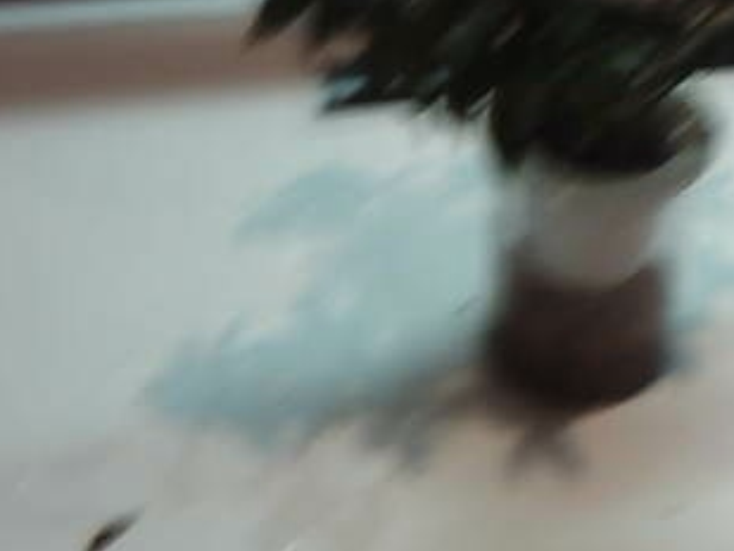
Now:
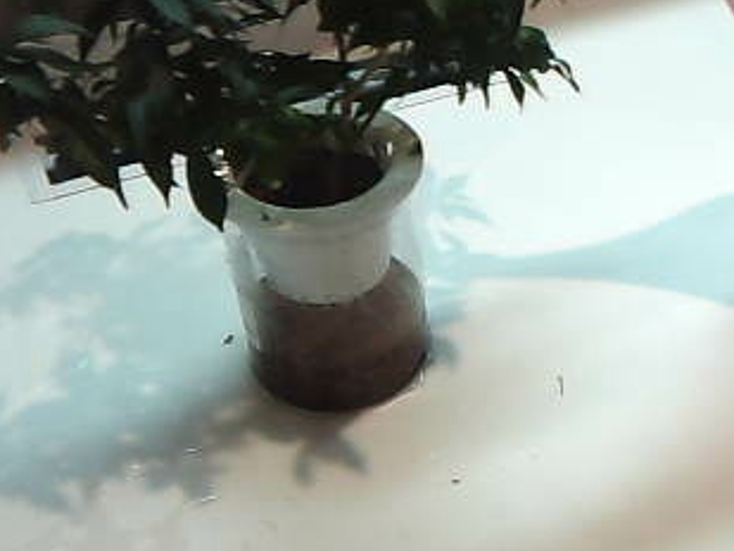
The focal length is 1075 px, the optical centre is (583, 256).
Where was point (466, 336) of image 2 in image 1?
[710, 350]
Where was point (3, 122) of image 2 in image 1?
[321, 24]
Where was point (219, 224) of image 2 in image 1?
[507, 175]
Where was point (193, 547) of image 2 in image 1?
[403, 516]
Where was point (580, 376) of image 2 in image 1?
out of view
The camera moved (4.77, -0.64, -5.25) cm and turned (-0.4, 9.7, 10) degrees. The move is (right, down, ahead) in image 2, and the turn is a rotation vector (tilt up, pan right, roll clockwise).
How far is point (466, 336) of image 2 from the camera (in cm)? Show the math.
In image 1: (710, 350)
Lens distortion: small
With the camera's turn undone = (710, 350) rotated by (0.4, -9.7, -10) degrees = (542, 334)
Disparity in x = 542 - 466 = 76 px
Pixels from centre = 542 - 583 = -41 px
Depth = (focal length * move right - pixels from centre * move ahead) / disparity = (1075 * 4.77 - (-41) * (-5.25)) / 76 = (5127.75 - 215.25) / 76 = 4912.5 / 76 = 64.6 cm
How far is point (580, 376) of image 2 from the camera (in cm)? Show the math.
In image 1: out of view, so can't triangulate
Depth by eye ~ 62.8 cm
